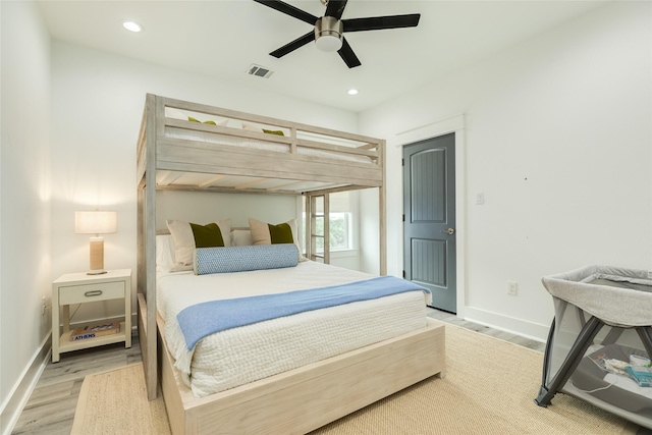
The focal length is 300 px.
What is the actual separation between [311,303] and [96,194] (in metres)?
2.46

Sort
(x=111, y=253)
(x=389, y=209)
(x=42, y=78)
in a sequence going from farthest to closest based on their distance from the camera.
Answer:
(x=389, y=209), (x=111, y=253), (x=42, y=78)

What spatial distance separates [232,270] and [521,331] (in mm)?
2595

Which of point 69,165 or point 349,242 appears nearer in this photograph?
point 69,165

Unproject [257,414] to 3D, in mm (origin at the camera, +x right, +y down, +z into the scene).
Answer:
(-292, 835, 1294)

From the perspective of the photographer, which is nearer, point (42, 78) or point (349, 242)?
point (42, 78)

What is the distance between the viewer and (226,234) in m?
3.01

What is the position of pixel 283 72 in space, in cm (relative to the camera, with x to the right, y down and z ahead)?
(-45, -155, 326)

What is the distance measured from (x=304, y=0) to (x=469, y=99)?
192cm

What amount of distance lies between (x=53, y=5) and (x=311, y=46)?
6.33 feet

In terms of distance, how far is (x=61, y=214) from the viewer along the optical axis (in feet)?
8.69

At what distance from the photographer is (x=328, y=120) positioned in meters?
4.25

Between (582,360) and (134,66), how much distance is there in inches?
163

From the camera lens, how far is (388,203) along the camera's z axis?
4.04 m

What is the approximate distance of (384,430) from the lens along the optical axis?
1511 millimetres

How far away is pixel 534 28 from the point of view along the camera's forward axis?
2551 mm

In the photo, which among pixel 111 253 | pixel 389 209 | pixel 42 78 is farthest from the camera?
pixel 389 209

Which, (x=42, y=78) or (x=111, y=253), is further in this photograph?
(x=111, y=253)

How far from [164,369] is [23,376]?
894mm

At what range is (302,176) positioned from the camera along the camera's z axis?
2.12m

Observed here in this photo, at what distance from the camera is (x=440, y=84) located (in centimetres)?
341

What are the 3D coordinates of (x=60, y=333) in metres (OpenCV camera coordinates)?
(-2.22, 0.97, 2.55)

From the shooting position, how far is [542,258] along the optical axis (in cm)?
261
